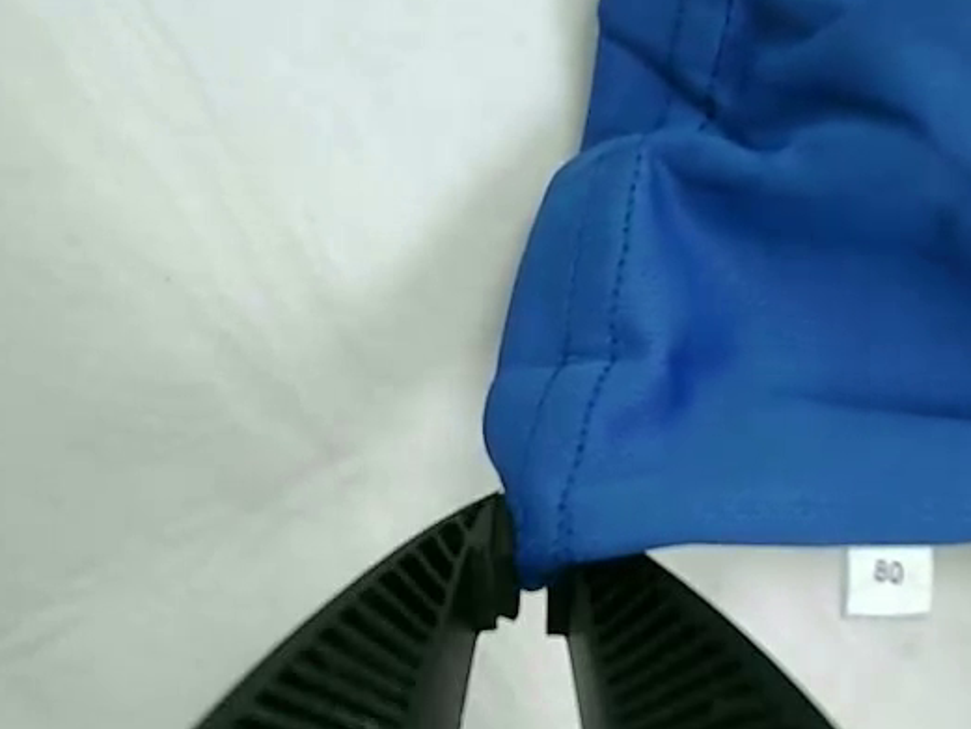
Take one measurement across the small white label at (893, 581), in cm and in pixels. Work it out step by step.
Real size ≈ 1.8 cm
Edge pixels: (845, 581), (932, 581)
Size in the image = 932 − 845 = 87 px
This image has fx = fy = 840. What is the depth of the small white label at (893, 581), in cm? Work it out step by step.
Depth = focal length × real size / size in the image = 840 × 1.8 / 87 = 17.4 cm
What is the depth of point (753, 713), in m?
0.087
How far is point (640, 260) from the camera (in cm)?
13.7
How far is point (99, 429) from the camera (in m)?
0.178
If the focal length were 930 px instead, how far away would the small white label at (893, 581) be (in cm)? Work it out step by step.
Depth = focal length × real size / size in the image = 930 × 1.8 / 87 = 19.2 cm
